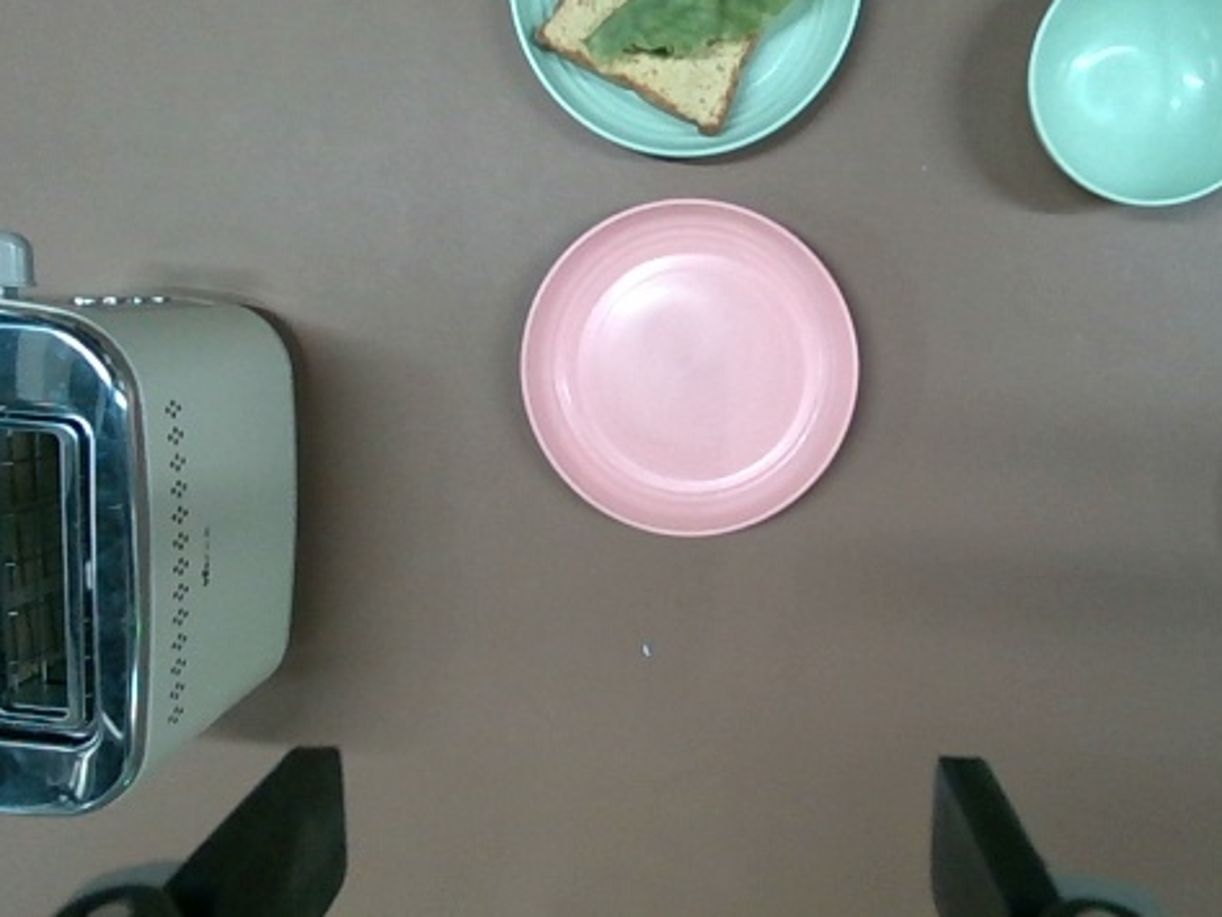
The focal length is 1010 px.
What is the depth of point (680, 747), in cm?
64.2
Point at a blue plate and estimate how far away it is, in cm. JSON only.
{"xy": [794, 60], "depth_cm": 57.0}
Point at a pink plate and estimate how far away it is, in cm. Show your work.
Location: (691, 337)
Opposite edges: (689, 200), (689, 535)
Apparent size = 535 - 200 = 335 px
True size ≈ 20.0 cm
Distance = focal length × true size / apparent size = 1010 × 20.0 / 335 = 60.3 cm
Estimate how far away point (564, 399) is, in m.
0.605
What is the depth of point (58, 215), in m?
0.616
